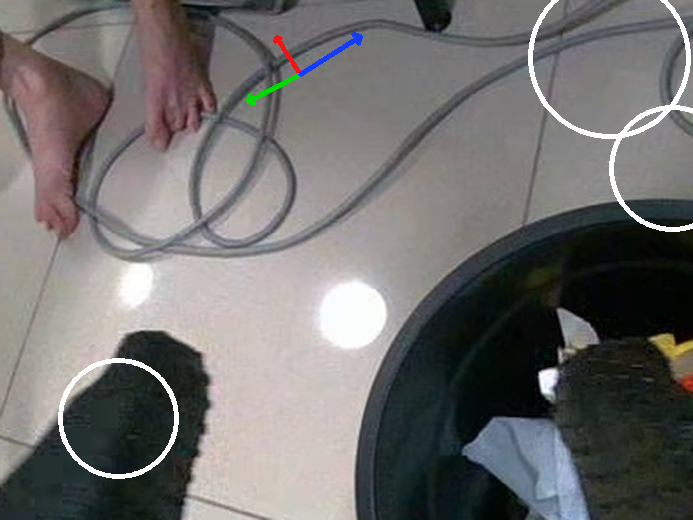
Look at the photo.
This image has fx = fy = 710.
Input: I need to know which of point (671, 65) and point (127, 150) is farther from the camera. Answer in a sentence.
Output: The farther one is point (127, 150).
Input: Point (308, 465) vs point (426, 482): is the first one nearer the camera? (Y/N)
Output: N.
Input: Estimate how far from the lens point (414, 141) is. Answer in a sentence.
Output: It's roughly 67.9 cm from the lens.
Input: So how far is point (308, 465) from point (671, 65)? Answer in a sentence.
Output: My estimate is 46.2 cm.
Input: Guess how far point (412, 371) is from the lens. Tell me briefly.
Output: Estimated at 35.1 cm.
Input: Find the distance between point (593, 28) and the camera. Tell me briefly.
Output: Looks like 65.0 cm.
